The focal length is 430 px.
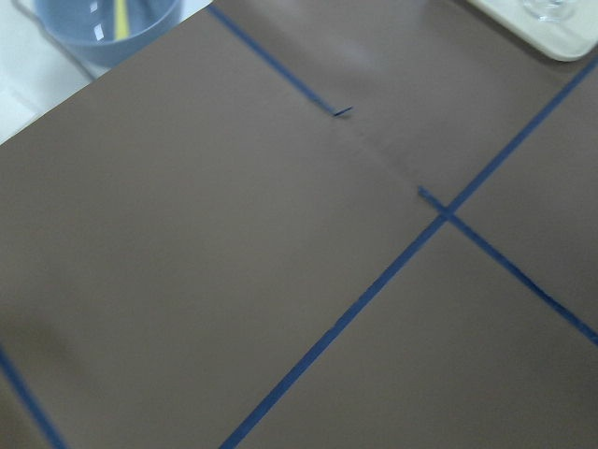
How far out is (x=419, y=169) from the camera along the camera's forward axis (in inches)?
18.64

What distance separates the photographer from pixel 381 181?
467 millimetres

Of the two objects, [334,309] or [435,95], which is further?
[435,95]

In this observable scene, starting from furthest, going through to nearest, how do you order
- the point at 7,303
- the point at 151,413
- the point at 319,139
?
the point at 319,139 → the point at 7,303 → the point at 151,413

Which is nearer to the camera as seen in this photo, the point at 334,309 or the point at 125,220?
the point at 334,309

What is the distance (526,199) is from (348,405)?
0.928 feet

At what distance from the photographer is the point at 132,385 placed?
38.1 cm

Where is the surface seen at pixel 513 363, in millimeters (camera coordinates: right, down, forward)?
(192, 122, 389)

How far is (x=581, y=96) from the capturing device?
0.52m

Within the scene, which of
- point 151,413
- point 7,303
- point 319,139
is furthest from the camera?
point 319,139

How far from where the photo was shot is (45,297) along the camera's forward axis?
1.344 feet

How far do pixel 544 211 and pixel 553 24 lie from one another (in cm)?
26.1

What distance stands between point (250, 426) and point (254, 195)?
8.69 inches

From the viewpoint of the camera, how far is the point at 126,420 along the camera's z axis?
0.37 metres

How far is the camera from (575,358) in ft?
1.29

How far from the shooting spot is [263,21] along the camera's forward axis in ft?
1.85

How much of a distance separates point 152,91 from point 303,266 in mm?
278

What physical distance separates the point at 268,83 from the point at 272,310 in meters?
0.27

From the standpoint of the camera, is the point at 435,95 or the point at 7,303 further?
the point at 435,95

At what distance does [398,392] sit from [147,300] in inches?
9.63

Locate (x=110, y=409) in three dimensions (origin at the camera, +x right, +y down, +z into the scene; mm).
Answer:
(-163, 157, 374)

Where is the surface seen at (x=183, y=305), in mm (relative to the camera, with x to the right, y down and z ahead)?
(-109, 74, 410)

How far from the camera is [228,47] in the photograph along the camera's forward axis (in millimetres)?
543
